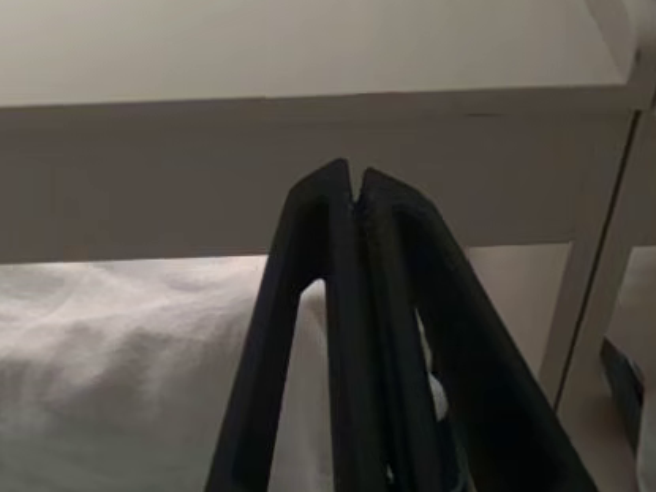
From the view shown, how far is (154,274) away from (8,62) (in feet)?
1.044

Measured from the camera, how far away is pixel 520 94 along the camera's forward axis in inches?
17.76

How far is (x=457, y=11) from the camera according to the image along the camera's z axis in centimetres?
49.2

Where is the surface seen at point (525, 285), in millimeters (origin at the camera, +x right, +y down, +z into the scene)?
(116, 23, 620)

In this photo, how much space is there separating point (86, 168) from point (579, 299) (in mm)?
276

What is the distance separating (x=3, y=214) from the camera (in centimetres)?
48.0

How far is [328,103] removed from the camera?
447mm

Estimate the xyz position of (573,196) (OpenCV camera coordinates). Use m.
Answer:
(0.117, -0.024, 0.505)

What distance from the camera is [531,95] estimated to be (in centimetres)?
45.1

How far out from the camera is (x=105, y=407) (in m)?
0.749

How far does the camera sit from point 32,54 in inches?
18.25

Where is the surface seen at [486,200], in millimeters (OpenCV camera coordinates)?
(74, -22, 498)

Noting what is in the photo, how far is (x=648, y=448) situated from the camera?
0.865 m

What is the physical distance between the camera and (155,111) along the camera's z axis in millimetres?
442
